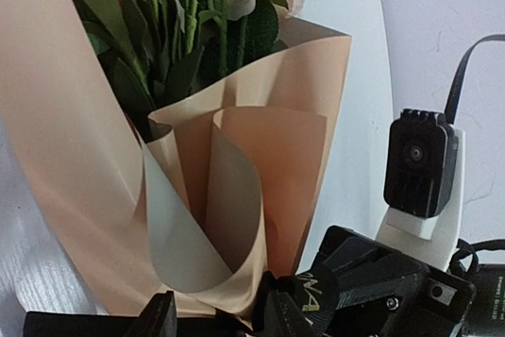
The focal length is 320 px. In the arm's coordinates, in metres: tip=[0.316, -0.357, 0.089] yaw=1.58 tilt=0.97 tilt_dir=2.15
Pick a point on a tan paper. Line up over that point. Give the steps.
Tan paper: at (125, 227)
Where the gripper would land: (205, 296)
Error right in the picture ≈ -0.015 m
Error up in the picture ≈ 0.022 m
Picture right, in the arm's axes = (cos(yaw), sin(yaw)) = (cos(1.58), sin(1.58)) = (-0.009, 1.000)
Picture up, in the arm's axes = (-sin(yaw), cos(yaw)) = (-1.000, -0.009)
Move = error right * picture right + error up * picture up = -0.015 * (-0.009, 1.000) + 0.022 * (-1.000, -0.009) = (-0.022, -0.015) m
New position = tip + move = (0.316, -0.357) + (-0.022, -0.015) = (0.294, -0.372) m
Length of the move = sqrt((-0.022)^2 + (-0.015)^2) = 0.027 m
Lined up already (within 0.02 m)? 0.027 >= 0.02, so no
